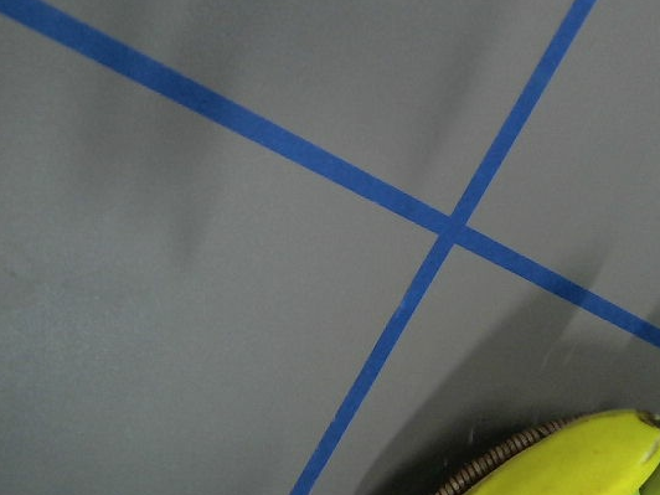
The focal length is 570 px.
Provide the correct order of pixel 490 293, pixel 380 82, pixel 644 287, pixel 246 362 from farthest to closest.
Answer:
pixel 644 287, pixel 490 293, pixel 246 362, pixel 380 82

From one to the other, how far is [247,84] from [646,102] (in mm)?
198

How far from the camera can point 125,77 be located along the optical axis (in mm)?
203

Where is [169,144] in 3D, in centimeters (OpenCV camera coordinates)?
(-6.1, -3.9, 21.5)

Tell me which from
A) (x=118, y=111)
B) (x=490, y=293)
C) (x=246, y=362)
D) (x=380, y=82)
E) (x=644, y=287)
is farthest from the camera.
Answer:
(x=644, y=287)

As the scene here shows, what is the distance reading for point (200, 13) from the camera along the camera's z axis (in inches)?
8.05

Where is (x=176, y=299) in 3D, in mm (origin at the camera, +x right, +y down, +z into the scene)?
(-64, 22, 236)

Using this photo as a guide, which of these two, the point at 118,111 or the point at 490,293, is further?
the point at 490,293

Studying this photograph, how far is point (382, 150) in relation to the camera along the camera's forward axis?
24.5cm

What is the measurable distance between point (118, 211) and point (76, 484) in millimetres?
126

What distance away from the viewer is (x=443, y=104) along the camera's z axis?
9.76 inches

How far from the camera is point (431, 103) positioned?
24.6 cm

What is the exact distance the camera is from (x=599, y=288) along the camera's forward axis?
12.38 inches

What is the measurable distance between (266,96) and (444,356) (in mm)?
159

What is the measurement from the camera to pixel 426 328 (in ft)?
0.93

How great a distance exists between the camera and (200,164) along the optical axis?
221mm

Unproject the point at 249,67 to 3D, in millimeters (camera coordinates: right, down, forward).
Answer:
(-30, -68, 216)

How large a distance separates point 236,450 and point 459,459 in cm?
12.9

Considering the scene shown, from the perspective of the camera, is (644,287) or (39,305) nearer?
(39,305)

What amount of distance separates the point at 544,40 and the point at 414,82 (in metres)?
0.06

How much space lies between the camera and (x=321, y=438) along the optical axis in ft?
0.93

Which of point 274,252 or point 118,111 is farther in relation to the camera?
point 274,252

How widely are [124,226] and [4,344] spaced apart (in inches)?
2.58
